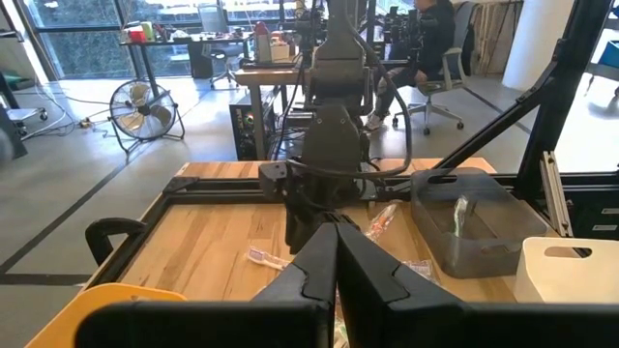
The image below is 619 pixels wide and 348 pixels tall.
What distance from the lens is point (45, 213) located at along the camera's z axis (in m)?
2.204

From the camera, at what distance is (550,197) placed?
555 mm

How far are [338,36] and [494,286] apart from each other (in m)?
0.412

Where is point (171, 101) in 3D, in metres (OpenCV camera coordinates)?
(-1.460, -0.782, 3.253)

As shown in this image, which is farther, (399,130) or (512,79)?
(512,79)

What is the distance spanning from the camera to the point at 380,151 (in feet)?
8.783

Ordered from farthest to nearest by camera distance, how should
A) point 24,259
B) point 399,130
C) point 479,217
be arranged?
point 399,130 → point 24,259 → point 479,217

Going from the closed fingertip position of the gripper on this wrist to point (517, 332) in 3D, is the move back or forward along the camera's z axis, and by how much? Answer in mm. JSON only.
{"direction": "back", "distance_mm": 74}

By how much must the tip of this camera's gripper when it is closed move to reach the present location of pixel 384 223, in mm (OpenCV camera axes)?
(123, 67, 465)

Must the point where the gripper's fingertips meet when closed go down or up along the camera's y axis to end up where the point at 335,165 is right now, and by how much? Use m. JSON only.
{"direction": "up", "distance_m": 0.031}

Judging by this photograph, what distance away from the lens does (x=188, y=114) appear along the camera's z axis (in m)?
3.821

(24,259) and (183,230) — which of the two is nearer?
(183,230)

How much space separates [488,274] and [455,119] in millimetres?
3025

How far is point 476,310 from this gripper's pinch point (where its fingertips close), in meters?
0.075

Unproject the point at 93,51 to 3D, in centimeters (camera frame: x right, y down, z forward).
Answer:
(-313.5, -179.9, 444.7)

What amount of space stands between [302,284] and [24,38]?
602.9 cm

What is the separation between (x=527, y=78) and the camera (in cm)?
380.0

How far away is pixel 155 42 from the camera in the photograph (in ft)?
11.675

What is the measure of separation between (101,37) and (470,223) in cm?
538.2

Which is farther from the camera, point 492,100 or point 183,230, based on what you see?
point 492,100

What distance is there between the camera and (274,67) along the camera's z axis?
6.204ft

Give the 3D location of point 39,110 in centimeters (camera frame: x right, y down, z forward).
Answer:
(-312.9, -76.1, 355.6)

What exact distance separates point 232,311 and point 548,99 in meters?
0.660

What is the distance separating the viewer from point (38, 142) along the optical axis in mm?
3304

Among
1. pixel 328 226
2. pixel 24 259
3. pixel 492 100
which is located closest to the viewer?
pixel 328 226

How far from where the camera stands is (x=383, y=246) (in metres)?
0.525

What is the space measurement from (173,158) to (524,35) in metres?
4.194
